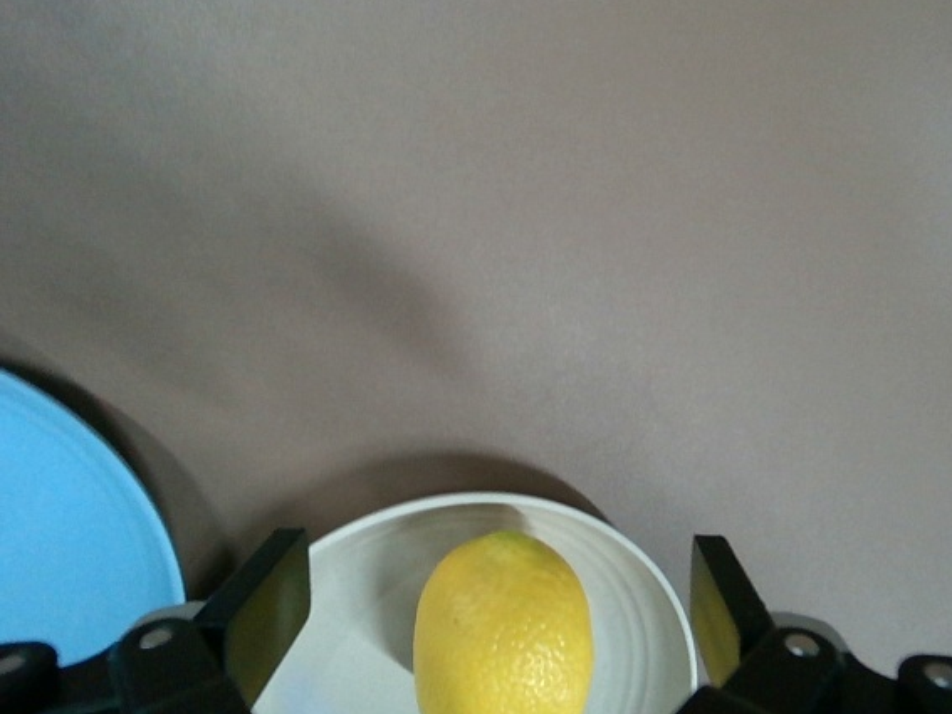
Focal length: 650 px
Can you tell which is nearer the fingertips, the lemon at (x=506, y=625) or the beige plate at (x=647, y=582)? the lemon
